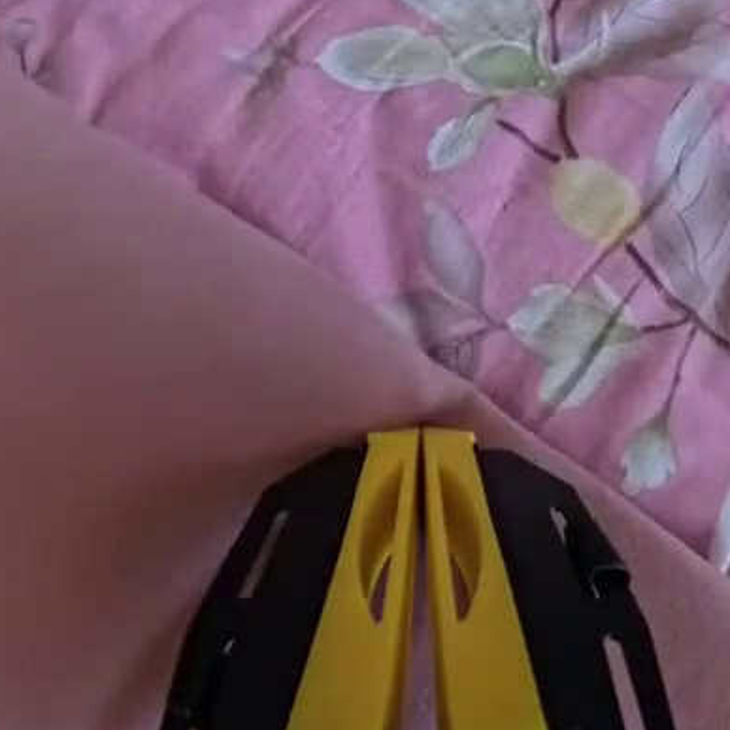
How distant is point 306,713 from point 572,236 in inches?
5.63

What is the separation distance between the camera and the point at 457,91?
0.163 m

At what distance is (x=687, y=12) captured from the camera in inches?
6.12

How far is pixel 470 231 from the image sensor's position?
15.3 cm

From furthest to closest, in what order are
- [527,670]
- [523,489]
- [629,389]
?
[629,389]
[523,489]
[527,670]

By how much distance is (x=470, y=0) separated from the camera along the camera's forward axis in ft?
0.551

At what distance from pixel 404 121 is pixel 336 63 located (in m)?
0.033

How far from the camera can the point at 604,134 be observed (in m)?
0.156

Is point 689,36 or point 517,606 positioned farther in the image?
point 689,36

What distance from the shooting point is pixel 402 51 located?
0.166m

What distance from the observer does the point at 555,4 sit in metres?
0.166

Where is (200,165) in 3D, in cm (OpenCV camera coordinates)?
(-5.3, -6.5, 16.2)

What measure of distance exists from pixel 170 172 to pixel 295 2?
79mm

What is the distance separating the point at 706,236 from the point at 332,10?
5.88 inches

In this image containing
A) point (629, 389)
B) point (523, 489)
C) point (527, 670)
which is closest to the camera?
point (527, 670)

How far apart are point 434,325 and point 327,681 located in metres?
0.104

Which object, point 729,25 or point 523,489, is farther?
point 729,25

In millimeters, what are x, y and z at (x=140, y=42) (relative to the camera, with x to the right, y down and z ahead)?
(-85, -123, 173)

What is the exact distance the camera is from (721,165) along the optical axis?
0.150 m

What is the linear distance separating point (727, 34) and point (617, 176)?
3.42 inches

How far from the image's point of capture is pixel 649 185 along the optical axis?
15.2cm

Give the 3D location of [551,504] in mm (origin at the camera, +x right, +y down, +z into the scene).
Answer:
(34, 25, 90)
